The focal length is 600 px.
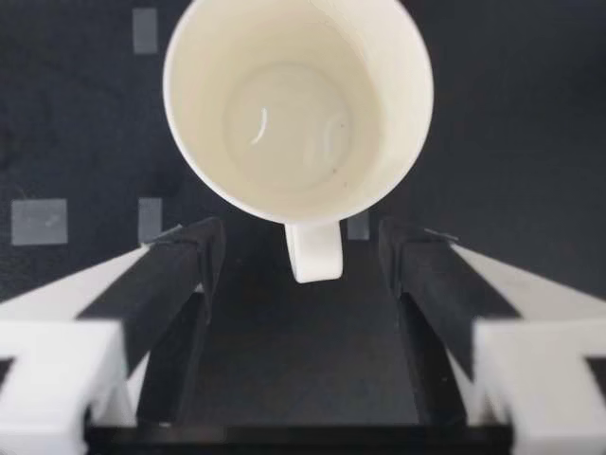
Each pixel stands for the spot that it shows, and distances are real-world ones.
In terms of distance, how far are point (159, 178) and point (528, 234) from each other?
0.165m

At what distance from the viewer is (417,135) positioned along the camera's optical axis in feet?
0.595

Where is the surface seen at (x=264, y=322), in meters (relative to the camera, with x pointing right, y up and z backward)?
(-0.016, -0.038, -0.264)

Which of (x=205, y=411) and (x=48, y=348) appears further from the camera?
(x=205, y=411)

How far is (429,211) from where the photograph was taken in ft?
0.874

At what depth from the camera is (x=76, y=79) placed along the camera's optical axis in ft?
0.835

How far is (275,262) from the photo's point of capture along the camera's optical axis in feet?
0.865

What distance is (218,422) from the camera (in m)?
0.263

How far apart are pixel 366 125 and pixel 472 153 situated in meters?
0.058

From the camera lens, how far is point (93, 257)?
0.256 meters

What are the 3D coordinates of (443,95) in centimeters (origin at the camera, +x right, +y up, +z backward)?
(6.3, 6.2, -26.6)

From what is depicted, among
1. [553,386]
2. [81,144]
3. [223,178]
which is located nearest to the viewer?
[553,386]

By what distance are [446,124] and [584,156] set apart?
65 mm

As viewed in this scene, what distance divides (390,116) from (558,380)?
16.0 centimetres

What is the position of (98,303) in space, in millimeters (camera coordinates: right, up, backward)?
(-25, -8, -75)

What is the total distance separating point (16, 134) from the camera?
0.830 feet

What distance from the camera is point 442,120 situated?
0.266m

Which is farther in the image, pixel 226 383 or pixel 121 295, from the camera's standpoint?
pixel 226 383

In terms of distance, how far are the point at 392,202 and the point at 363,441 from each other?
0.689 ft

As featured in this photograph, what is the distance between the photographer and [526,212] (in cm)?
27.0

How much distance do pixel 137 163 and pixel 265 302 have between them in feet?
0.266

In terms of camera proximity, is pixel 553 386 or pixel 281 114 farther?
pixel 281 114

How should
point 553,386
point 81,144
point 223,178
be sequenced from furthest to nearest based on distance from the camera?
point 81,144
point 223,178
point 553,386
